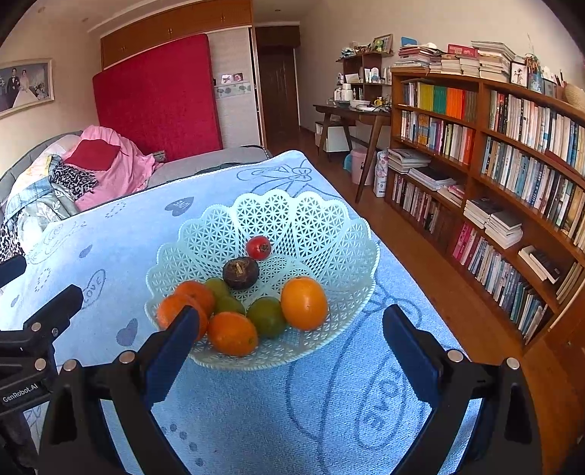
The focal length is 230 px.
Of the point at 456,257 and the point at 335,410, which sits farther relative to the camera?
the point at 456,257

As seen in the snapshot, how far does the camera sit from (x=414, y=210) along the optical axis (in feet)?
5.160

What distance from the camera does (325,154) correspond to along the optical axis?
2.995m

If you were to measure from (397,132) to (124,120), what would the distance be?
3244 mm

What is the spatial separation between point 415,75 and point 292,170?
1.346 m

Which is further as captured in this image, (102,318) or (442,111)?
(442,111)

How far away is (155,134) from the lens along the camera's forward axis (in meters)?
2.479

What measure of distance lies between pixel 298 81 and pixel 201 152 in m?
3.154

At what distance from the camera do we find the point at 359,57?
5.704ft

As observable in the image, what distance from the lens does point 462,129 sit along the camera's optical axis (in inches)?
38.03

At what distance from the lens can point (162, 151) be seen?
2585 mm

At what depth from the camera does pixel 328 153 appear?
9.144 ft

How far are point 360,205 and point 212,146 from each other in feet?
6.902

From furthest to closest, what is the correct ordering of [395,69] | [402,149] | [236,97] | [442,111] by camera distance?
[236,97]
[402,149]
[395,69]
[442,111]

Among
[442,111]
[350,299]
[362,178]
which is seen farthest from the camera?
[362,178]

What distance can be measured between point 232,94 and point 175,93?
0.840 metres

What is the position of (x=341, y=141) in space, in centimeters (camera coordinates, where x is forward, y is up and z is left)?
(270.6, 119.7, -61.3)

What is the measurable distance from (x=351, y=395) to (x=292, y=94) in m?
5.748

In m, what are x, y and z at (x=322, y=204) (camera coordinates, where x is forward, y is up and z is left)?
(0.263, 0.037, -0.035)

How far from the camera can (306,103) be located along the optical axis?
13.937ft

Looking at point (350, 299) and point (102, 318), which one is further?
point (102, 318)

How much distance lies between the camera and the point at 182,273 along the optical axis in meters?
0.224

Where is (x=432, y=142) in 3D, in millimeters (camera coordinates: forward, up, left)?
(1242, 626, -912)
